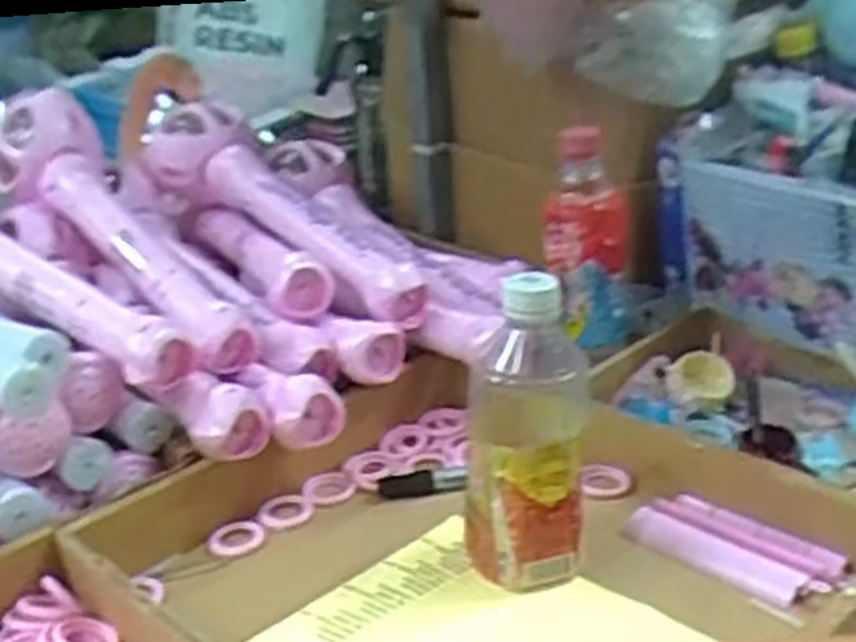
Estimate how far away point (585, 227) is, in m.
0.745
